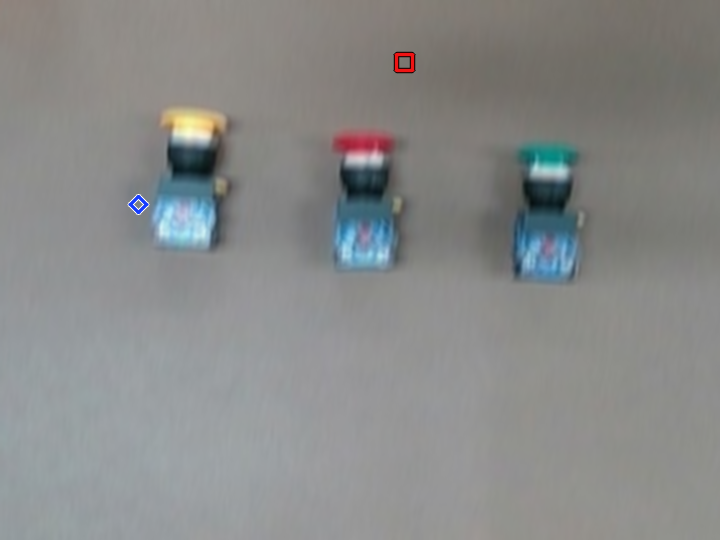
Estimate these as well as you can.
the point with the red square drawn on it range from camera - 0.603 m
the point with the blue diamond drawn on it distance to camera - 0.586 m
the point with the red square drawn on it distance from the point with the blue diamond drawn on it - 0.184 m
